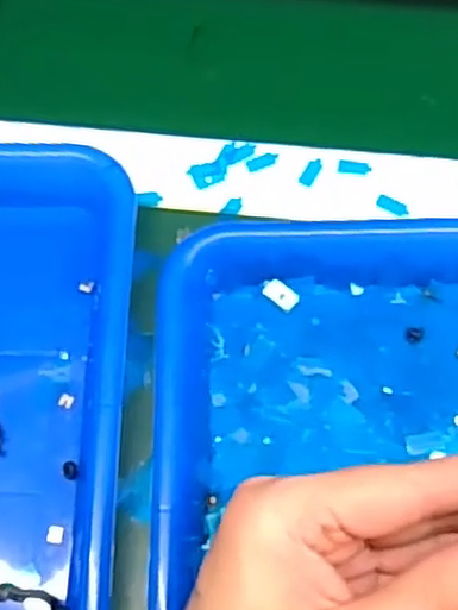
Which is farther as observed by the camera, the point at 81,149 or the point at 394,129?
the point at 394,129

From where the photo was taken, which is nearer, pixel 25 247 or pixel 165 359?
pixel 165 359

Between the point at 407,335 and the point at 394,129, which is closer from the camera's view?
the point at 407,335

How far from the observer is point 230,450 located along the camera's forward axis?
1.076ft

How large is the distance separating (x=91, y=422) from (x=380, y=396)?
121 millimetres

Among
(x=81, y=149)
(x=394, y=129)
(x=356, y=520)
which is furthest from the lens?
(x=394, y=129)

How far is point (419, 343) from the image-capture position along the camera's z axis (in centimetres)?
34.5

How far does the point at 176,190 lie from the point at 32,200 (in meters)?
0.067

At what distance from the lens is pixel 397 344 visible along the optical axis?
1.132 ft

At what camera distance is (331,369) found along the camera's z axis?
1.119ft

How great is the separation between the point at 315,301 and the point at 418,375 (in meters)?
0.056

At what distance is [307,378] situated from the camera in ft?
1.115

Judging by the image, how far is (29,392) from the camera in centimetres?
34.6

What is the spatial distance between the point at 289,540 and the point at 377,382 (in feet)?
0.460

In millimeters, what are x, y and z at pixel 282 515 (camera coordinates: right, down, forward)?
(14, 57, 210)

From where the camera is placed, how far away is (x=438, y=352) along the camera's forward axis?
343 millimetres

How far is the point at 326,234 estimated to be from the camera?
349 millimetres

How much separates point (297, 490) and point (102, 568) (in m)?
0.113

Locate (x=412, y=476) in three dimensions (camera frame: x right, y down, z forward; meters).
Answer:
(0.051, 0.048, 0.215)

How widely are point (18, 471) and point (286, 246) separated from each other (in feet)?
0.487

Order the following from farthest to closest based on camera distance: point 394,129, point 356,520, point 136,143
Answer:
point 394,129, point 136,143, point 356,520

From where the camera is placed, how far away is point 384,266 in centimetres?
35.4

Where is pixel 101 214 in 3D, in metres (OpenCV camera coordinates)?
(-0.056, -0.039, 0.361)
